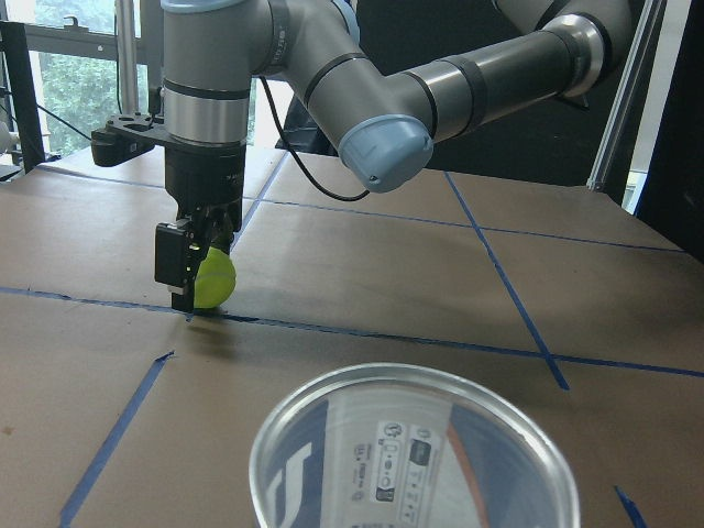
Any idea how far the spot at pixel 153,282 is from the spot at pixel 265,200? Use cm.
About 35.4 cm

Any idea how far the spot at pixel 223,128 is from the spot at pixel 584,449? Use cm.
About 41.7 cm

Any idea how far the spot at pixel 229,55 is from the spot at pixel 43,305? Use cm.
About 33.3 cm

Checking: how far is the spot at pixel 123,224 from my camera right now? Use cm.
About 74.9 cm

Which lies at a shorter distance from the camera: the spot at pixel 229,55 or the spot at pixel 43,305?
The spot at pixel 229,55

